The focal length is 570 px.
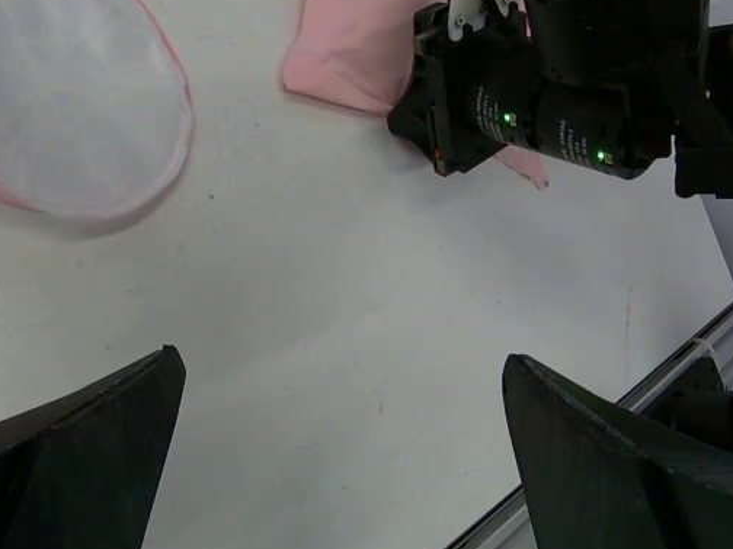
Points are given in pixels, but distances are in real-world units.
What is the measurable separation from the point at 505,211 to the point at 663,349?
24.8 cm

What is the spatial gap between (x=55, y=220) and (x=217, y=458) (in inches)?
6.30

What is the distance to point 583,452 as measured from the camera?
95 mm

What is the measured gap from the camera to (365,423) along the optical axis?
38.2cm

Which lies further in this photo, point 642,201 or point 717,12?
point 717,12

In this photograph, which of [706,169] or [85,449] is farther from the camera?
[706,169]

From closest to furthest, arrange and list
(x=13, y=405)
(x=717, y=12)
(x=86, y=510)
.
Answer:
(x=86, y=510)
(x=13, y=405)
(x=717, y=12)

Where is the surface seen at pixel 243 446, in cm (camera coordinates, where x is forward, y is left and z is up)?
(33.4, 7.3, -10.3)

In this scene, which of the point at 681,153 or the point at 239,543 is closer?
the point at 681,153

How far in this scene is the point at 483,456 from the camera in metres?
0.430

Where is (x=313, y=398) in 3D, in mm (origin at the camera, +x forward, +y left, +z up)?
(365, 34, -80)

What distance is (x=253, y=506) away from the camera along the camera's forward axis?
0.330 m

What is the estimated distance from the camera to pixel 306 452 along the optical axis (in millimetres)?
355

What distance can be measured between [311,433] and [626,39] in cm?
27.3

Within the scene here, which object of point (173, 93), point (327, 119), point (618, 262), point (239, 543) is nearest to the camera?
point (239, 543)

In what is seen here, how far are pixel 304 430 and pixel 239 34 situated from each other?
0.893 feet

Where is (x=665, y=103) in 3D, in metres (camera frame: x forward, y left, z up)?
(0.260, -0.136, 0.078)

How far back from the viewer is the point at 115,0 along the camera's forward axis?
13.76 inches

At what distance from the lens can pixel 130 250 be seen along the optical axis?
324 mm

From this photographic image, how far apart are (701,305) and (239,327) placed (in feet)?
1.816

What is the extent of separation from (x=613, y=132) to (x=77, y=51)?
29.9 centimetres

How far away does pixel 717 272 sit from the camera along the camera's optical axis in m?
0.689

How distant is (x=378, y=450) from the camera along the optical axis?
1.255ft
